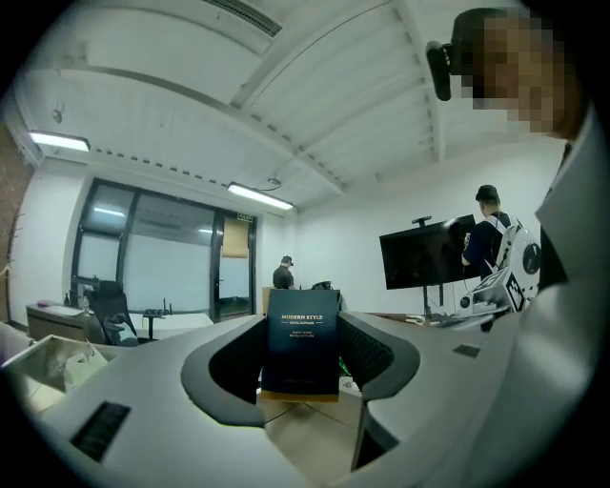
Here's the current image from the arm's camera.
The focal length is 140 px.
Q1. what is distance of the point at 235,255 to the camera
Answer in m.
A1. 2.94 m

Q2. Which is at a greater distance from the camera, the point at 186,296 or the box seen at 301,334?
A2. the point at 186,296

Q3. How far apart, point to point, are the box seen at 301,334 and the point at 381,201, in m?
A3. 2.92 m

Q4. Tell me how far into the scene the point at 326,171 sits, measured from the camera. Answer in m.
A4. 2.47 m

Q5. Checking: how far is the point at 226,292 from my camera right now, in m?
A5. 2.63 m

Q6. Which sits further from the lens, the point at 381,201 or the point at 236,157?
A6. the point at 381,201

Q7. Along the viewing direction, how far away is the point at 181,189, in m?
A7. 2.06 m

